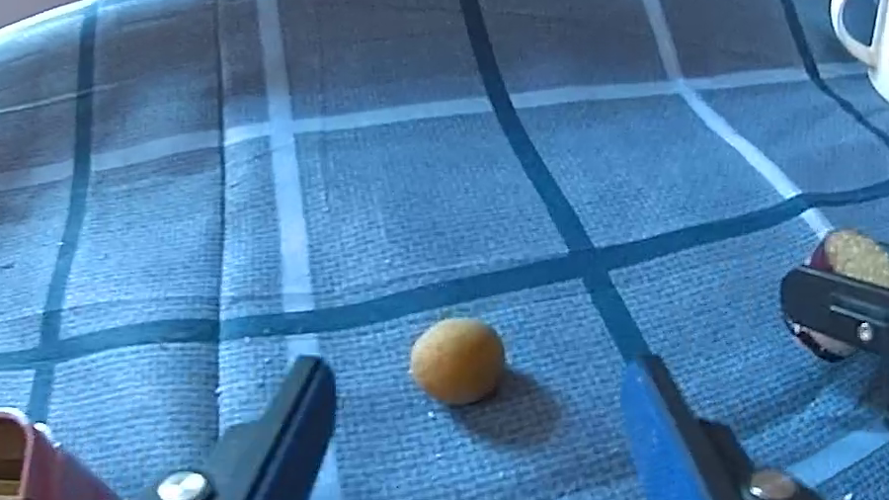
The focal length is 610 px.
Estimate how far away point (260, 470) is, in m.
0.078
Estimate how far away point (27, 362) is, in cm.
17.7
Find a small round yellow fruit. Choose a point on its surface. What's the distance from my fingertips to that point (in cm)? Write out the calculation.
Where the fingertips would meet: pixel (475, 372), depth ≈ 13.1 cm
Small round yellow fruit: pixel (457, 361), depth ≈ 16.8 cm
Ahead = object depth - fingertip depth = 16.8 - 13.1 = 3.7 cm
Right of the fingertips ≈ -0.5 cm
Down from the fingertips ≈ 0.7 cm
Distance = √(ahead² + right² + down²) = √(3.7² + (-0.5)² + 0.7²) = 3.8 cm
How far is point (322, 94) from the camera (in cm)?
28.0
